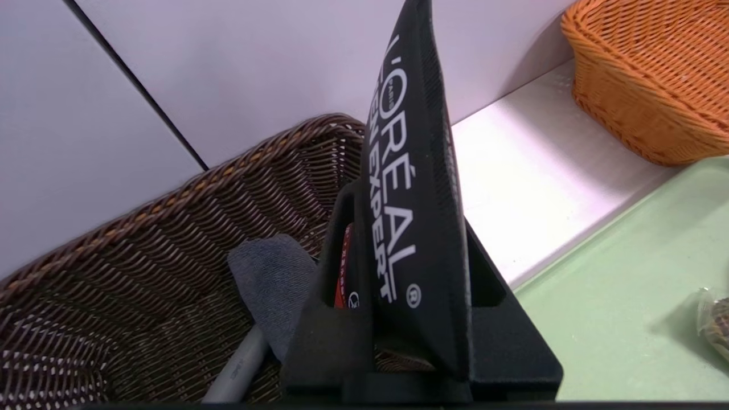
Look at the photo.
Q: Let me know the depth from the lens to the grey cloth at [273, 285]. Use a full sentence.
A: The camera depth at the grey cloth at [273, 285] is 24.2 centimetres.
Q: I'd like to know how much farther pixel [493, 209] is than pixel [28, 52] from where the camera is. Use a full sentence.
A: In this image, pixel [493, 209] is behind pixel [28, 52] by roughly 18.6 centimetres.
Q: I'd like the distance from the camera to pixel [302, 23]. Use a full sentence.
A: The camera is separated from pixel [302, 23] by 21.3 centimetres.
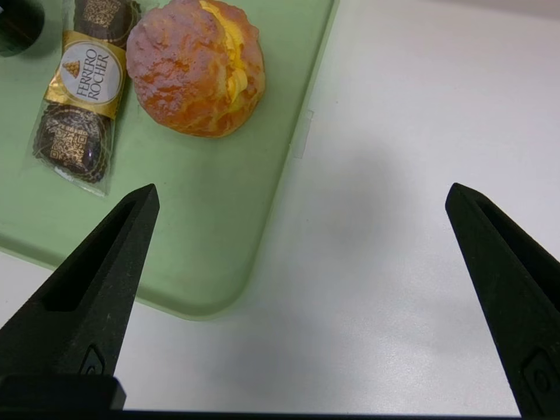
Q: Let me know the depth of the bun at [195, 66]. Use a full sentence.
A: The camera depth at the bun at [195, 66] is 18.6 centimetres.
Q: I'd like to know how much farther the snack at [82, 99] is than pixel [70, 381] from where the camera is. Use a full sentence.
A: In this image, the snack at [82, 99] is behind pixel [70, 381] by roughly 15.8 centimetres.
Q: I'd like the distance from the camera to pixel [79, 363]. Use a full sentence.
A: The camera is separated from pixel [79, 363] by 6.9 centimetres.
